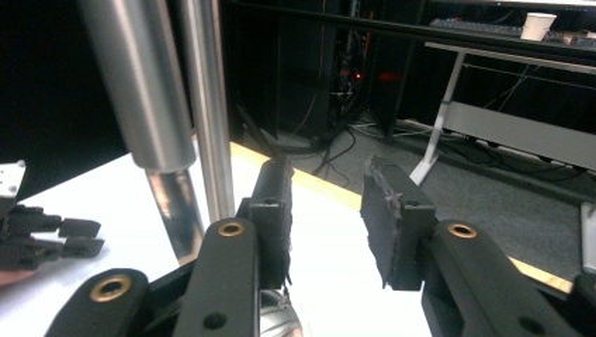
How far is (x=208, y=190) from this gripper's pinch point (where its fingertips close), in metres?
0.100

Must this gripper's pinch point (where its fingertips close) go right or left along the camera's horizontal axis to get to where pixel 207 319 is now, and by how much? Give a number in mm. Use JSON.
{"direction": "left", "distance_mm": 23}

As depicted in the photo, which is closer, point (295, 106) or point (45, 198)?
point (45, 198)

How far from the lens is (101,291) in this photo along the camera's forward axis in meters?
0.054

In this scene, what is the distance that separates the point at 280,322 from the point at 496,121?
147.6 cm

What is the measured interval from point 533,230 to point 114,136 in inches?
72.31

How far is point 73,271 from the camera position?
0.369 metres

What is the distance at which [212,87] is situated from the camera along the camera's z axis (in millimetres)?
152

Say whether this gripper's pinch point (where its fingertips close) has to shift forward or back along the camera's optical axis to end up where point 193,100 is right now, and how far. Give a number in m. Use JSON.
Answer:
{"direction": "forward", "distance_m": 0.044}

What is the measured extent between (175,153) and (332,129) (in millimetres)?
1717

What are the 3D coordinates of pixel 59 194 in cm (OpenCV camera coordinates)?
(-37.7, 4.2, 48.1)

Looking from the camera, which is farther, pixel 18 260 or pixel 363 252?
pixel 363 252

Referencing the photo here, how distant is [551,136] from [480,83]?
0.497 metres

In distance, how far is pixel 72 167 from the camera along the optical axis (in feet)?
3.878

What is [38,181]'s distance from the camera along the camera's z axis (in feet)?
3.602

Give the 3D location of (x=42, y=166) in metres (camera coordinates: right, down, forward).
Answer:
(-0.917, -0.006, 1.092)

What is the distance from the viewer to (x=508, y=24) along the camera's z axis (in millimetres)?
1242

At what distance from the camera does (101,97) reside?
1179 millimetres

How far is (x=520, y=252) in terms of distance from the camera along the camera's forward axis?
120.5 cm

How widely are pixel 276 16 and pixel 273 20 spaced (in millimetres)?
282

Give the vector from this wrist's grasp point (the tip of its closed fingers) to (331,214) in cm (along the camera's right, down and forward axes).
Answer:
(4.3, 6.5, 36.0)

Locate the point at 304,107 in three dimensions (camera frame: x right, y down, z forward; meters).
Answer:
(0.038, -0.334, 1.687)

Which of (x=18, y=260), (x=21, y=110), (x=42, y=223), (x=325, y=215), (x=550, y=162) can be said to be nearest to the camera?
(x=18, y=260)

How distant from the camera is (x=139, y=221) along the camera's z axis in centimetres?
44.3

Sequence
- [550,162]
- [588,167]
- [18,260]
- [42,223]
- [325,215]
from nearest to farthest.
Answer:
[18,260] → [42,223] → [325,215] → [588,167] → [550,162]

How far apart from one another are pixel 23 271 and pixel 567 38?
1575 millimetres
